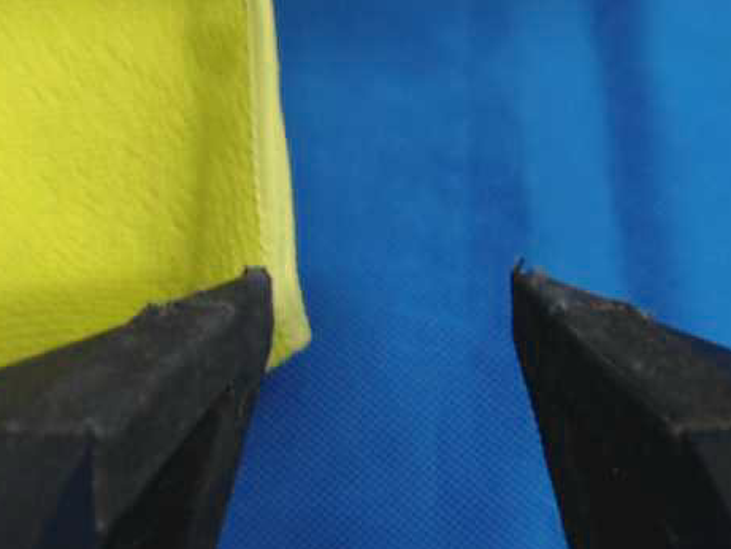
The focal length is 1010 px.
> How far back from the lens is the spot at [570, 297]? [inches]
5.3
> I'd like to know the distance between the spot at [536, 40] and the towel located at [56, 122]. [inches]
4.0
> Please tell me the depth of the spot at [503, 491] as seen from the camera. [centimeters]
20.3
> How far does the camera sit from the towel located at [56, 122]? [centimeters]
20.1
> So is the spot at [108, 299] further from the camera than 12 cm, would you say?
yes
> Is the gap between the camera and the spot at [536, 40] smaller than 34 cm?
yes
